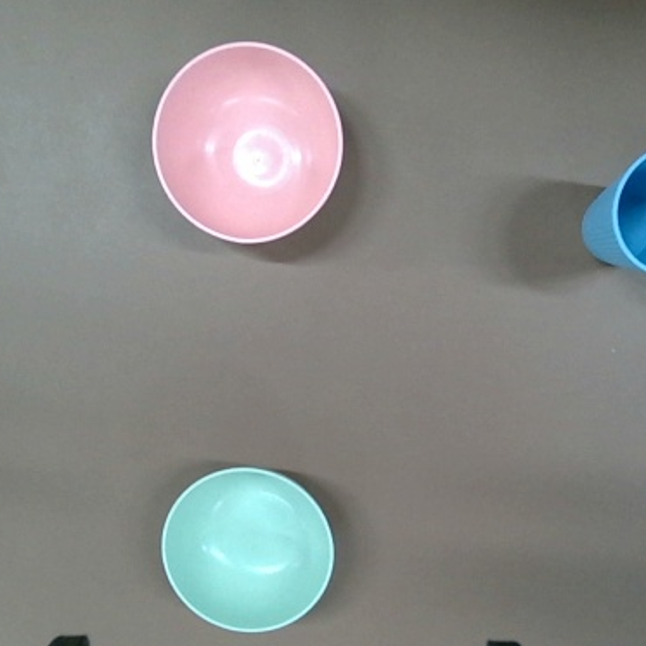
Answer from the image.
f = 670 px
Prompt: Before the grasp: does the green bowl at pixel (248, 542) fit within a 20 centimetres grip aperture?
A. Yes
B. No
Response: A. Yes

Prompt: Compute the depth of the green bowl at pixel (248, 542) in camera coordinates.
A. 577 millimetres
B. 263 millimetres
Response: A. 577 millimetres

